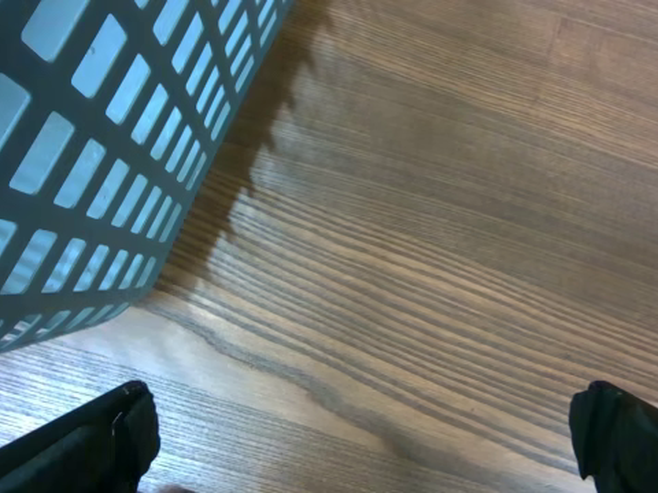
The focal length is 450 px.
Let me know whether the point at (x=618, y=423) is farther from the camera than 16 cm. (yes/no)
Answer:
No
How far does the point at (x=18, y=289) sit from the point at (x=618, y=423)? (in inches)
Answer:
7.6
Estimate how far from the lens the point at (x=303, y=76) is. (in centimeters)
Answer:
34.6
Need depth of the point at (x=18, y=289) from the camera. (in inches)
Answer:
6.8
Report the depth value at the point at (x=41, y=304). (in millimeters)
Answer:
193
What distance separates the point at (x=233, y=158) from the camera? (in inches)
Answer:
13.3
